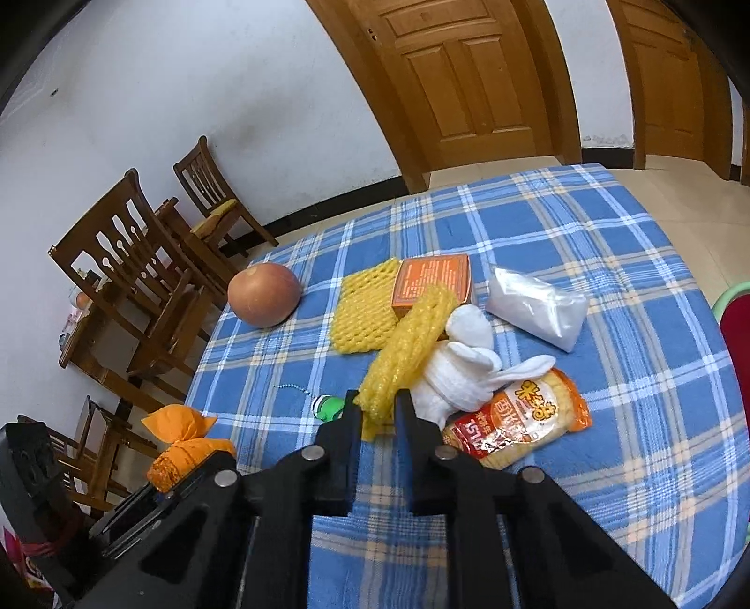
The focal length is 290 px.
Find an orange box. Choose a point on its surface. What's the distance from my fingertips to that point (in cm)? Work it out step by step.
Where the fingertips would meet: pixel (378, 405), depth ≈ 12.9 cm
Orange box: pixel (449, 269), depth ≈ 17.8 cm
Forward = object depth − fingertip depth = 17.8 − 12.9 = 4.9 cm
Right of the fingertips ≈ 4.6 cm
Down from the fingertips ≈ -7.3 cm
Straight-line distance = √(forward² + right² + down²) = √(4.9² + 4.6² + (-7.3)²) = 9.9 cm
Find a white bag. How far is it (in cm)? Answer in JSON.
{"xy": [553, 314], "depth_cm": 14.6}
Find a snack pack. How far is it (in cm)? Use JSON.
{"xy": [527, 415], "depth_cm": 12.7}
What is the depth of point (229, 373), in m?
0.292
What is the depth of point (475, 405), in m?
0.134
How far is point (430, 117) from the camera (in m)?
1.247
